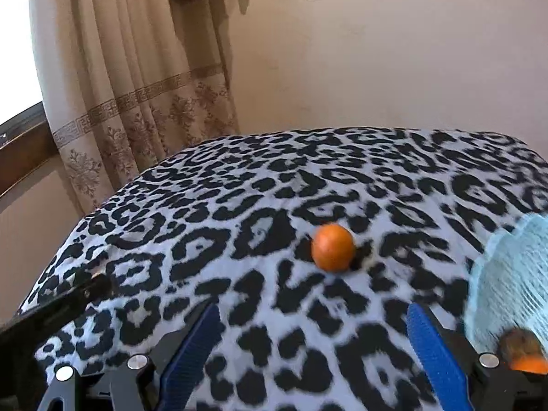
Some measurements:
How wide is the large orange located at (332, 244), for grasping purposes?
A: 17 millimeters
B: 36 millimeters
B
Work out how far the large orange located at (332, 244) is from the pale blue lattice basket located at (539, 263).
A: 181 millimeters
B: 308 millimeters
A
